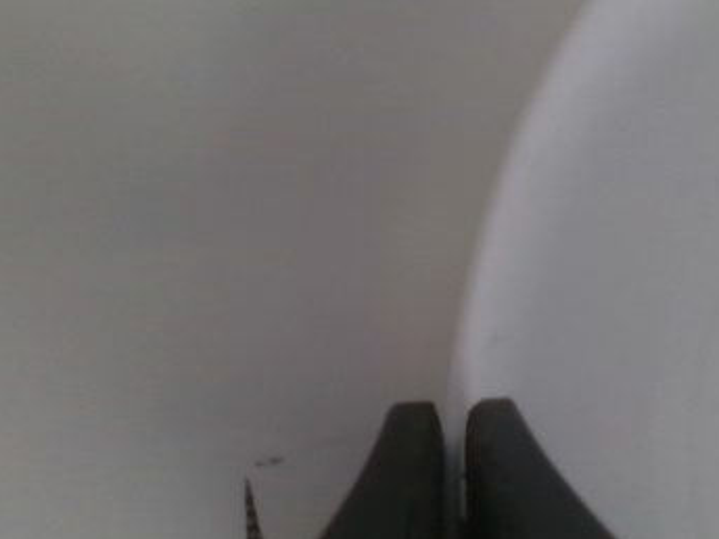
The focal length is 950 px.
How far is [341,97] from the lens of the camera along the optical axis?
0.15 metres

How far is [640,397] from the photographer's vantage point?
0.14 meters

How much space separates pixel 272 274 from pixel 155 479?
0.03 m

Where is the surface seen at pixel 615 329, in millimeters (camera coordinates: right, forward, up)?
(38, 137, -9)

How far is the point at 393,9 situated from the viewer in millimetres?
153

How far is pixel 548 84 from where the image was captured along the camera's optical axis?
0.481 feet

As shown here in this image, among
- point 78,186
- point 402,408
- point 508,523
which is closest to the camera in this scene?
point 508,523

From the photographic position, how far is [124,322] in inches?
5.44

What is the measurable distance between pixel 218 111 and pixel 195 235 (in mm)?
20

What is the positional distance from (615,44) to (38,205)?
88mm

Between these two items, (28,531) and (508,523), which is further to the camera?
(28,531)

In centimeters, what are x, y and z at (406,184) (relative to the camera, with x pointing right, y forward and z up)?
(0.7, 14.7, 1.3)

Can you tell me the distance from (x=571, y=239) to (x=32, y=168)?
78mm

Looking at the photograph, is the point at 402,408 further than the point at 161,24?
No

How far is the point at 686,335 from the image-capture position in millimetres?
137

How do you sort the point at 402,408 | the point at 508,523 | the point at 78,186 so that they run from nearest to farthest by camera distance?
1. the point at 508,523
2. the point at 402,408
3. the point at 78,186

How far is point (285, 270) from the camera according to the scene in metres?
0.14

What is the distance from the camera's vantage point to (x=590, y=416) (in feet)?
0.45

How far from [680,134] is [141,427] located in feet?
0.29

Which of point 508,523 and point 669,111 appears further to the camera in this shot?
point 669,111

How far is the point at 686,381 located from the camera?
137 mm

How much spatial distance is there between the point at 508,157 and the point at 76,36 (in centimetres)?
6.7

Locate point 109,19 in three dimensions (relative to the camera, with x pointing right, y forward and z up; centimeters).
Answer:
(-3.7, 14.3, 3.7)
